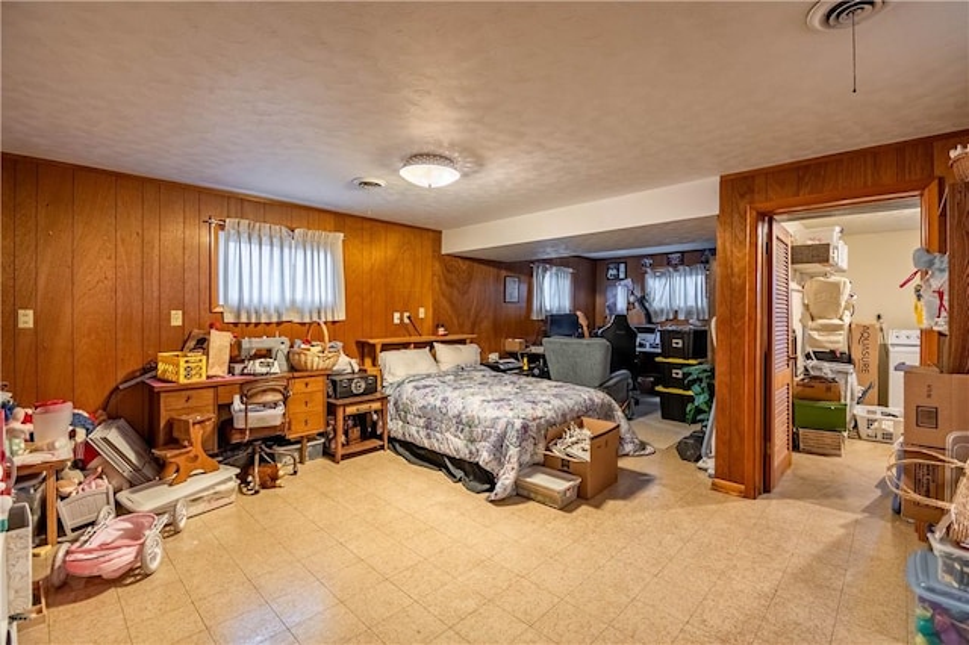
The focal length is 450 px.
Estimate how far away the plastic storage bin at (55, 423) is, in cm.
252.0
